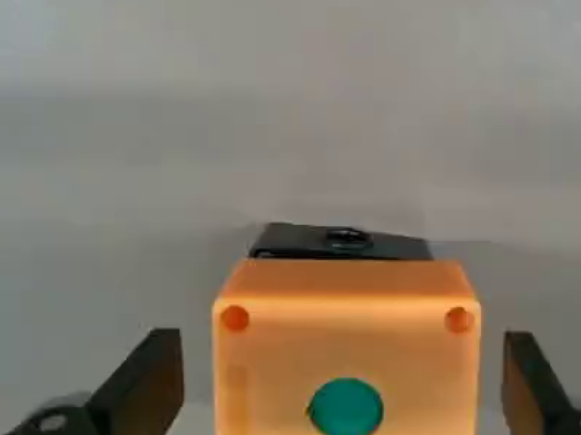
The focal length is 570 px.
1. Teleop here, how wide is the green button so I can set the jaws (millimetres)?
19 millimeters
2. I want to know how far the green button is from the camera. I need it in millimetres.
161 millimeters
